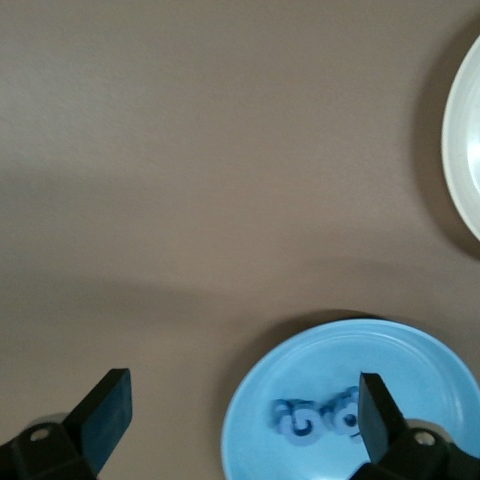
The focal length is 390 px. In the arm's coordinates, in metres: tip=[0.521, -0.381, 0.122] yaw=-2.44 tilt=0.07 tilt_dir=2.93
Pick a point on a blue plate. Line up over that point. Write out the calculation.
Blue plate: pixel (312, 367)
Spot straight below the gripper: (249, 302)
Error right in the image: about 0.047 m
Error up in the image: about -0.051 m
Image right, in the arm's axes = (cos(yaw), sin(yaw)) = (cos(-2.44), sin(-2.44)) = (-0.764, -0.645)
Image up, in the arm's axes = (-sin(yaw), cos(yaw)) = (0.645, -0.764)
Move = error right * image right + error up * image up = 0.047 * (-0.764, -0.645) + (-0.051) * (0.645, -0.764) = (-0.069, 0.009) m
Goal = tip + move = (0.521, -0.381) + (-0.069, 0.009) = (0.452, -0.372) m
Length of the move = sqrt((-0.069)^2 + 0.009^2) = 0.070 m
Lined up before the move (within 0.02 m)? 0.070 >= 0.02, so no
